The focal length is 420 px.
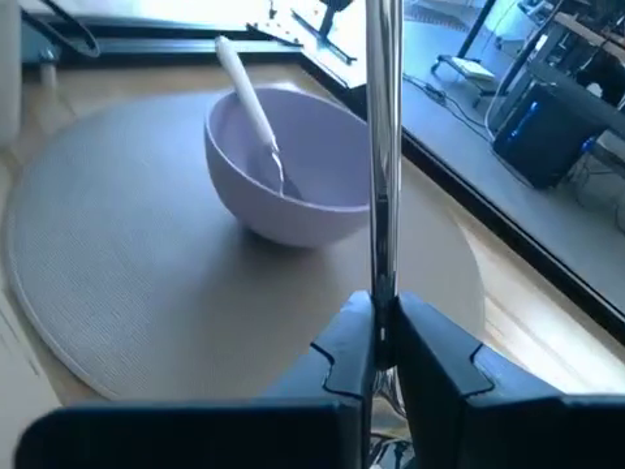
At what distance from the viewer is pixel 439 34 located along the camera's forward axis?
4143 mm

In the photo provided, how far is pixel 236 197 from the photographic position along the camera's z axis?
277 millimetres

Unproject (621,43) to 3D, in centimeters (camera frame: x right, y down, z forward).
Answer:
(177.8, -109.9, 227.6)

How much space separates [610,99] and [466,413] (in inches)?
124.40

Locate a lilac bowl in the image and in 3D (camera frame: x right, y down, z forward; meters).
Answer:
(294, 164), at (-0.014, -0.060, 0.366)

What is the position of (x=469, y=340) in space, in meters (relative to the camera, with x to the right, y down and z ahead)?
(0.029, 0.019, 0.075)

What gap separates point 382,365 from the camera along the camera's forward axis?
0.100 metres

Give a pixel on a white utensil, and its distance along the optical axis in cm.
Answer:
(253, 111), 32.2 cm

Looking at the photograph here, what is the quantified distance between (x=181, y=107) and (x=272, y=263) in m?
0.204

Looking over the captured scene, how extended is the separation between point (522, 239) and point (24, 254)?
0.429 meters

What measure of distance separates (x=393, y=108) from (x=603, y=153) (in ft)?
10.121

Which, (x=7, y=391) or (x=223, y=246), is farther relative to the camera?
(x=223, y=246)

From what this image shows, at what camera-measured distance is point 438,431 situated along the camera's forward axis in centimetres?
6.9

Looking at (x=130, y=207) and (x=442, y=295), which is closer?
(x=130, y=207)

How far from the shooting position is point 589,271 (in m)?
2.010

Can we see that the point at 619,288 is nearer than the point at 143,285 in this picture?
No

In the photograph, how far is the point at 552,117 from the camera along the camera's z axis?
7.898 ft

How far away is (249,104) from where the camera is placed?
320mm

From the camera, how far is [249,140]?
0.349 meters
